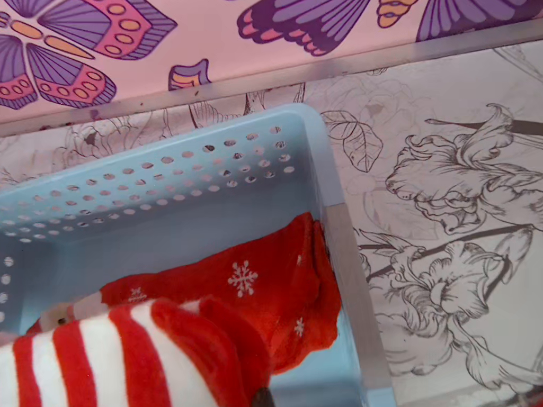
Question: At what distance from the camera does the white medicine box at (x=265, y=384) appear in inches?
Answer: no white medicine box in view

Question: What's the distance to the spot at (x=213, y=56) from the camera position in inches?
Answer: 13.4 in

